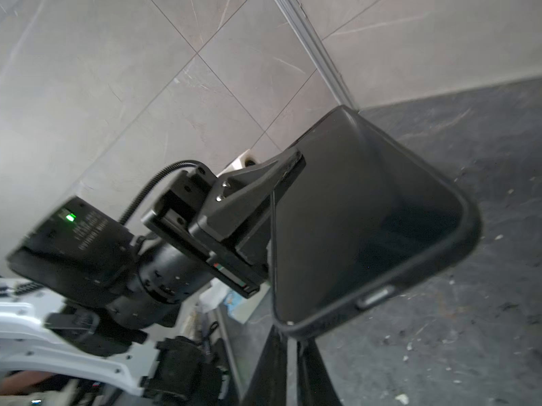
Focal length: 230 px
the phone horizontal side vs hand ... right
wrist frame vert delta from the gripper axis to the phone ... 4 centimeters up
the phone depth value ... 9 centimeters
